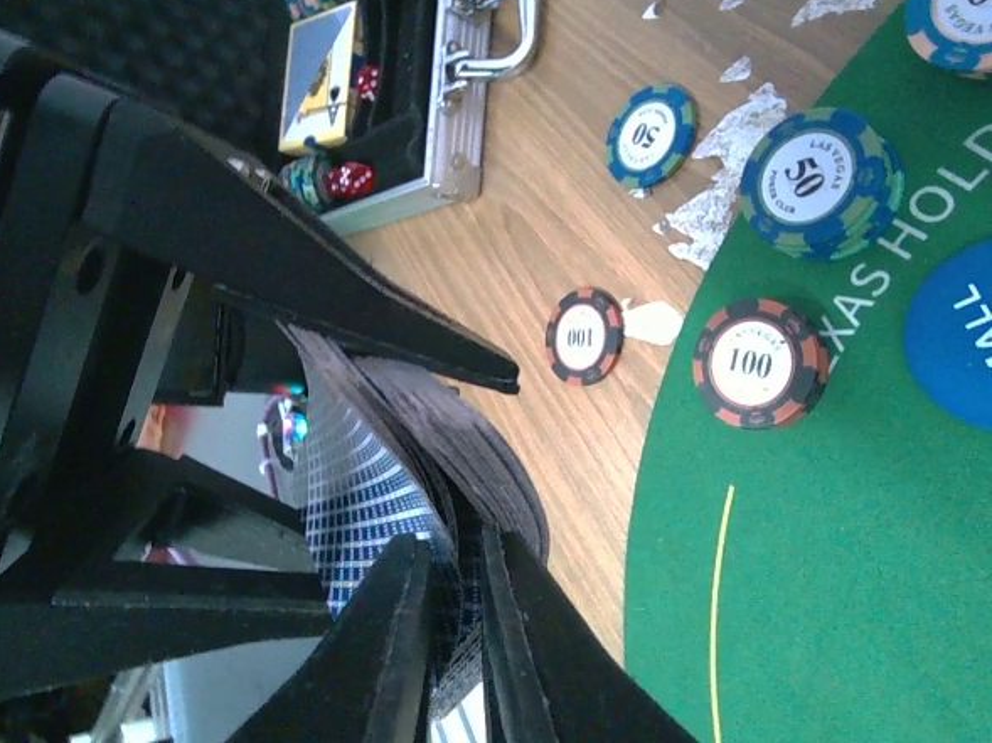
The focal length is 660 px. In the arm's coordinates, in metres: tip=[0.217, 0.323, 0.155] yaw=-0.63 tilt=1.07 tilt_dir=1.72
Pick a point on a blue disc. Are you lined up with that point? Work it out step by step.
Blue disc: at (949, 322)
Where the gripper would land if lowered straight down: (459, 567)
Error right in the picture ≈ 0.027 m
Error up in the picture ≈ 0.051 m
Picture right, in the arm's axes = (cos(yaw), sin(yaw)) = (cos(-0.63), sin(-0.63)) = (0.808, -0.589)
Picture up, in the arm's axes = (-sin(yaw), cos(yaw)) = (0.589, 0.808)
Move = error right · picture right + error up · picture up = 0.027 · (0.808, -0.589) + 0.051 · (0.589, 0.808) = (0.052, 0.025) m
New position = tip + move = (0.217, 0.323) + (0.052, 0.025) = (0.269, 0.348) m
Length of the move = √(0.052² + 0.025²) = 0.058 m
Lined up (within 0.02 m)? 0.058 ≥ 0.02, so no
